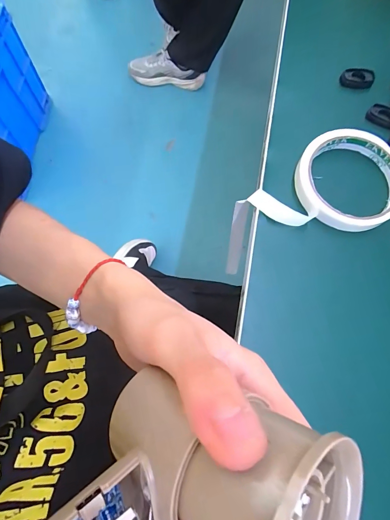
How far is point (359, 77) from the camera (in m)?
0.300
